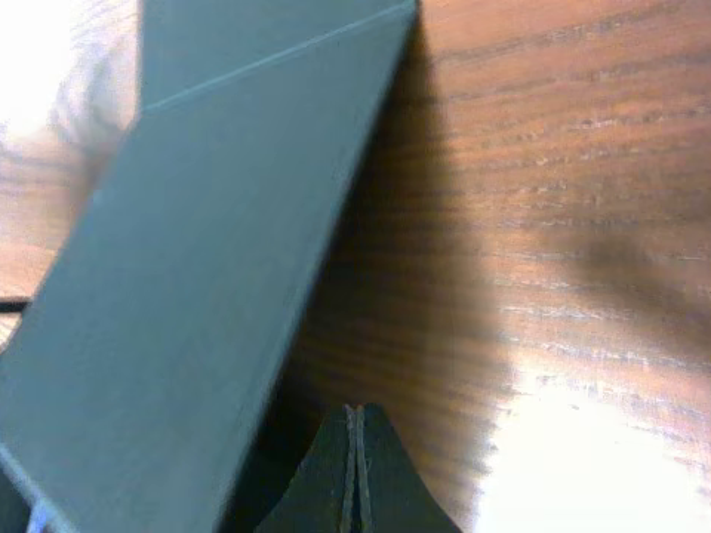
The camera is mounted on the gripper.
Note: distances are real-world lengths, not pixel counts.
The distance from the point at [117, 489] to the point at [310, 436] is 0.07 meters.
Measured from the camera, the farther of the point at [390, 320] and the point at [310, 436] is the point at [310, 436].
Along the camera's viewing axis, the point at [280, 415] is 0.20 meters out.
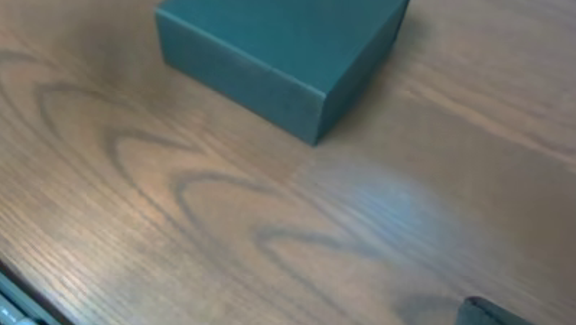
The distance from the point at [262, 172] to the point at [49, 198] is 0.21 meters.
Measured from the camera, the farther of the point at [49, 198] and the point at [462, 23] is the point at [462, 23].
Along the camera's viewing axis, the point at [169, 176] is 0.46 meters out.
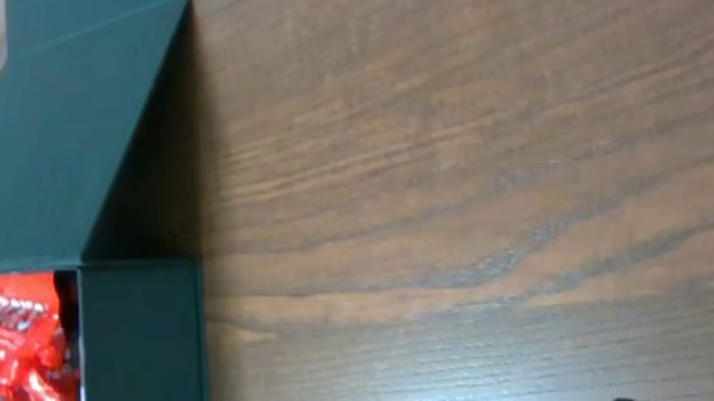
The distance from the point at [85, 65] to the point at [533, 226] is 0.31 meters.
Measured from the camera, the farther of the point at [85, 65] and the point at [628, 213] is the point at [85, 65].
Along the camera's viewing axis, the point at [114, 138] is 0.34 meters out.
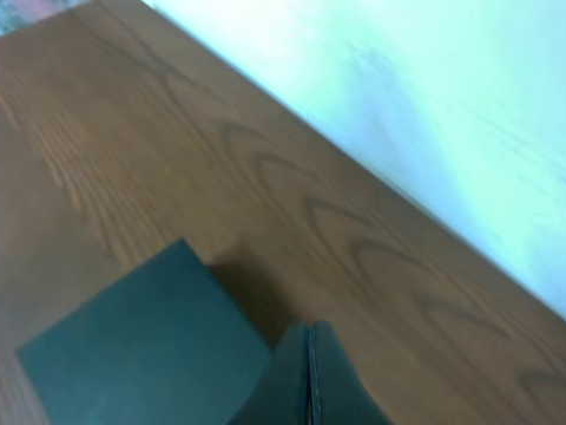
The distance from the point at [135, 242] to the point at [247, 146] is 0.22 meters.
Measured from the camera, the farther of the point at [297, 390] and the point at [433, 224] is the point at [433, 224].
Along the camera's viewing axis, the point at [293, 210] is 0.54 meters out.
